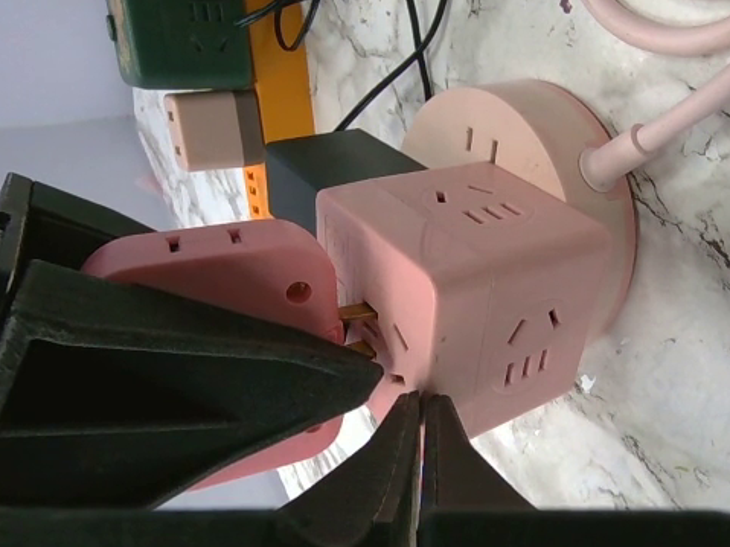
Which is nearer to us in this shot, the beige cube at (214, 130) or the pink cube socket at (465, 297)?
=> the pink cube socket
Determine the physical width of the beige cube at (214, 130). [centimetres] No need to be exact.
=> approx. 5cm
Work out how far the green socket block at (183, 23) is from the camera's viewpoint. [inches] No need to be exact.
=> approx. 11in
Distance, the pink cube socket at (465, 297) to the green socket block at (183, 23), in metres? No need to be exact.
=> approx. 0.25m
